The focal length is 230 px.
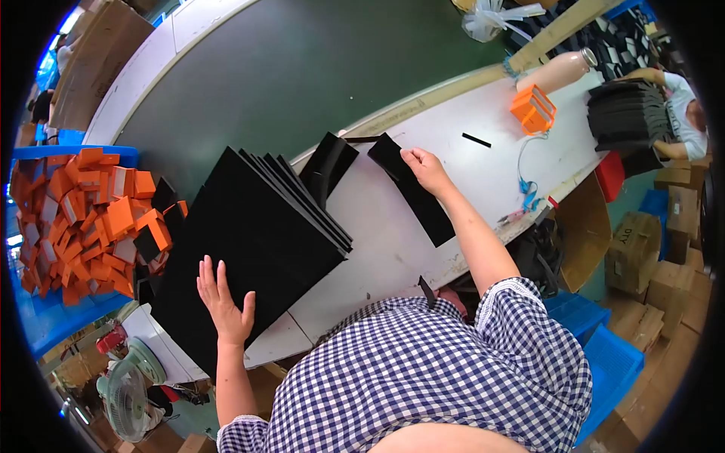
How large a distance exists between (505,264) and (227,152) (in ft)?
1.640

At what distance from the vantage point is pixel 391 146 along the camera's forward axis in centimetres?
45.5

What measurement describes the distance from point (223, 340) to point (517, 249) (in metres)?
0.738

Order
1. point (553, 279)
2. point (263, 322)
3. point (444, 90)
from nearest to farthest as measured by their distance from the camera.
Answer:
point (263, 322), point (444, 90), point (553, 279)

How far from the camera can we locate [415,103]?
0.489 meters

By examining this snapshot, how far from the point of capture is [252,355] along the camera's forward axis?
0.582 meters

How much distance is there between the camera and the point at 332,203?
51.6 cm

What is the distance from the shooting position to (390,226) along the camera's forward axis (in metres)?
0.522

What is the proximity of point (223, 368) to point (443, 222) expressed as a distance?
20.28 inches

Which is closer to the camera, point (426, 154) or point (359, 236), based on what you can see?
point (426, 154)

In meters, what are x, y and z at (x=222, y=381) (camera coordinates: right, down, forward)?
(-0.256, 0.293, 0.287)

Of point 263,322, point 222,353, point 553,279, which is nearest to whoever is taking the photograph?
point 222,353

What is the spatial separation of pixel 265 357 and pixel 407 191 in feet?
2.043

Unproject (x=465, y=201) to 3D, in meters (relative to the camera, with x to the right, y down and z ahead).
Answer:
(0.186, -0.034, 0.396)

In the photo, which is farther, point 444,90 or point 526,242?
point 526,242

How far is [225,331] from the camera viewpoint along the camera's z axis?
12.94 inches

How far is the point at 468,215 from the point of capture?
0.381 metres

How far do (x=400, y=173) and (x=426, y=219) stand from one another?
0.347 feet

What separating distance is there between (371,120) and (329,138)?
0.108 meters

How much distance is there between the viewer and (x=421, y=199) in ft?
1.497

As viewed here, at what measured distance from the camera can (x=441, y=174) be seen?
16.57 inches

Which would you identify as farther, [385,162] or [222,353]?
[385,162]

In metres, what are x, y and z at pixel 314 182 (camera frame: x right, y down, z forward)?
(-0.104, -0.079, 0.475)
